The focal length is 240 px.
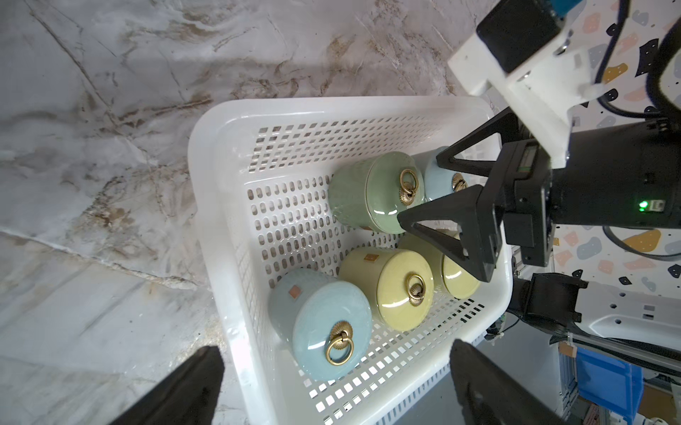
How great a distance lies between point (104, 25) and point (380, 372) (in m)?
0.384

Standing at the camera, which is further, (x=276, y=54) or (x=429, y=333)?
(x=429, y=333)

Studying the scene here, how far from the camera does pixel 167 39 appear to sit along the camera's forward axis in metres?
0.219

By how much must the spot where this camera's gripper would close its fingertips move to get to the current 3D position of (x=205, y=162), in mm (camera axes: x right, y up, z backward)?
(-80, 84, -49)

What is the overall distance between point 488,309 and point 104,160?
44.2 cm

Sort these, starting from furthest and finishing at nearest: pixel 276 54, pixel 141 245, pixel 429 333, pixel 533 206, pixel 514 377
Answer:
pixel 514 377 > pixel 429 333 > pixel 276 54 > pixel 141 245 > pixel 533 206

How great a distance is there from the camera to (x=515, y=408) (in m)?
0.061

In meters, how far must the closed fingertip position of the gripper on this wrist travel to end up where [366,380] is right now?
0.181

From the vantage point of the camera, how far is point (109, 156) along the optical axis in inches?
7.88

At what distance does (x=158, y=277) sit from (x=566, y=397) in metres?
1.103

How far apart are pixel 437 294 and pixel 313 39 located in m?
0.361

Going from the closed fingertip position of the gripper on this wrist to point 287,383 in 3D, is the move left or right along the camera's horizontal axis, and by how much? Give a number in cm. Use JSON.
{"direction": "left", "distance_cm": 5.0}

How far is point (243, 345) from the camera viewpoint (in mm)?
157

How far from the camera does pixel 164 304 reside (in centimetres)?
22.1

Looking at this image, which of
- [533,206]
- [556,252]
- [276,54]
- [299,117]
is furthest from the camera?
[556,252]

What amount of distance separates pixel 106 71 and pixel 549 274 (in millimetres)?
629

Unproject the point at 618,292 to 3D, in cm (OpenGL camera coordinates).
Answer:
(39.2, -9.3, -33.2)

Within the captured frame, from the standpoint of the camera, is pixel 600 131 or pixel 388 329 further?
pixel 388 329

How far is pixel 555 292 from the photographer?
38.9cm

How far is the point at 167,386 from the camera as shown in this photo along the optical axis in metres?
0.071

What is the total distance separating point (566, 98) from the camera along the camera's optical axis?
13.6 centimetres

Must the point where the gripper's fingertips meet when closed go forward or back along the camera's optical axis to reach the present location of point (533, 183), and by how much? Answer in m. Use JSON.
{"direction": "forward", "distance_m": 0.040}

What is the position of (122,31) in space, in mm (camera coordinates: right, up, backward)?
(-182, 151, -203)

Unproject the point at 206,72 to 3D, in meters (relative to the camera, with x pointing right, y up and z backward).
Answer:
(-0.128, 0.137, -0.235)

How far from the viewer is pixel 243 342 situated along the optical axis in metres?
0.157

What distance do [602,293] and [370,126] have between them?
411 mm

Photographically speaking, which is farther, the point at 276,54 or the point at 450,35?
the point at 450,35
